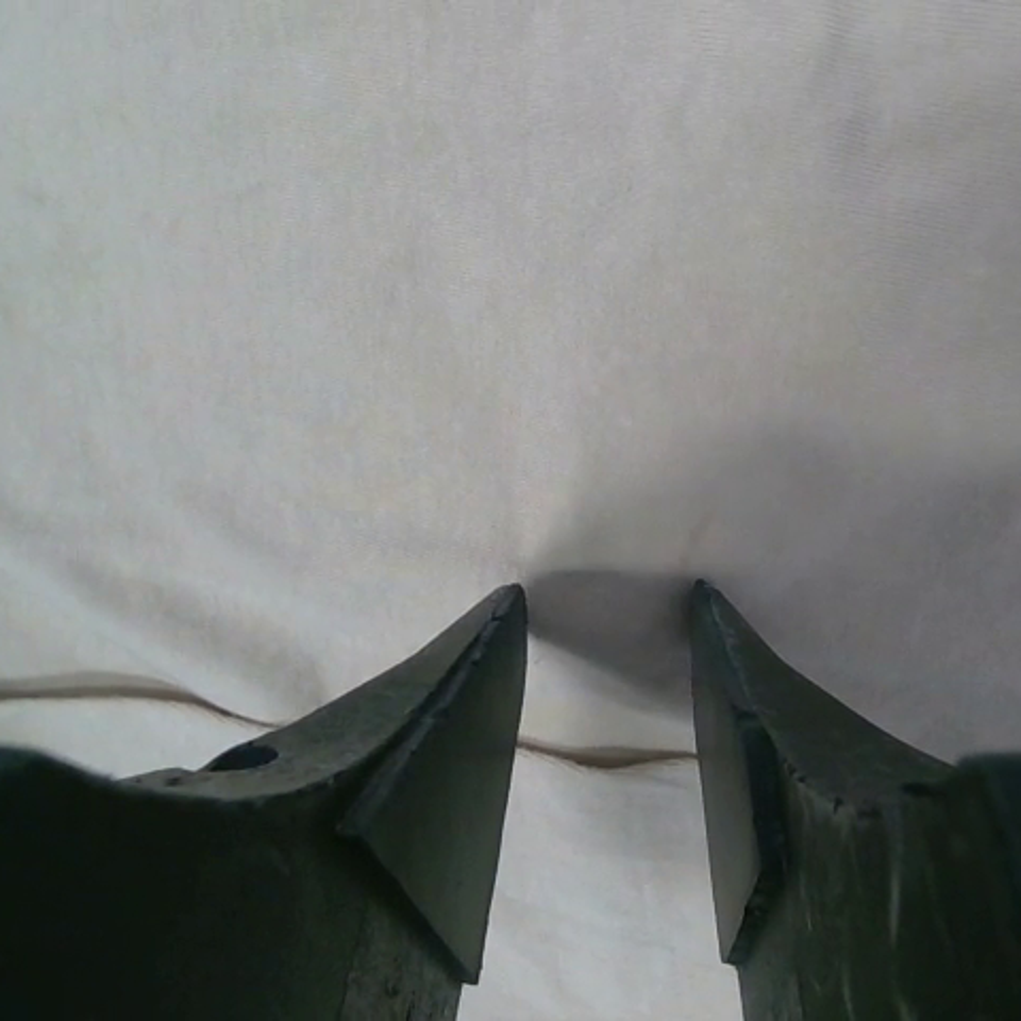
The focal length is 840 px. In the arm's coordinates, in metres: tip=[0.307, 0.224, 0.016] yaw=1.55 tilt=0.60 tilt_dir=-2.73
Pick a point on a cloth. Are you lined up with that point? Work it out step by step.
Cloth: pixel (620, 298)
Spot straight below the gripper: (615, 597)
Gap right in the picture ≈ 0.001 m
Gap up in the picture ≈ 0.054 m
Picture right, in the arm's axes = (cos(yaw), sin(yaw)) = (cos(1.55), sin(1.55)) = (0.021, 1.000)
Picture up, in the arm's axes = (-sin(yaw), cos(yaw)) = (-1.000, 0.021)
Move = gap right × picture right + gap up × picture up = 0.001 × (0.021, 1.000) + 0.054 × (-1.000, 0.021) = (-0.054, 0.002) m
New position = tip + move = (0.307, 0.224) + (-0.054, 0.002) = (0.253, 0.226) m
Length of the move = √((-0.054)² + 0.002²) = 0.054 m
Lined up (within 0.02 m)? 0.054 ≥ 0.02, so no
